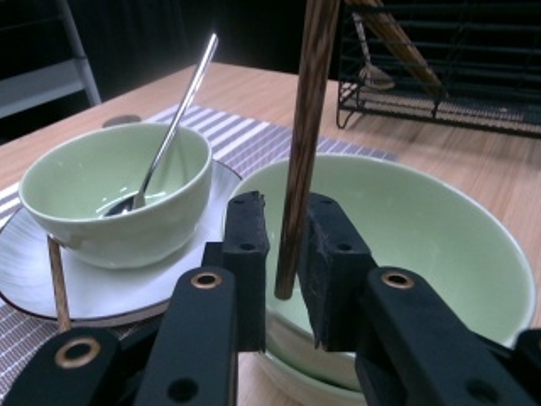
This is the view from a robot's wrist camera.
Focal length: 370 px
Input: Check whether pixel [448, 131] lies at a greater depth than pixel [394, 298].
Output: yes
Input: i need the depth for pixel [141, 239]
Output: 20.7 cm
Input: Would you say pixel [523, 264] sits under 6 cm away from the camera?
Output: no
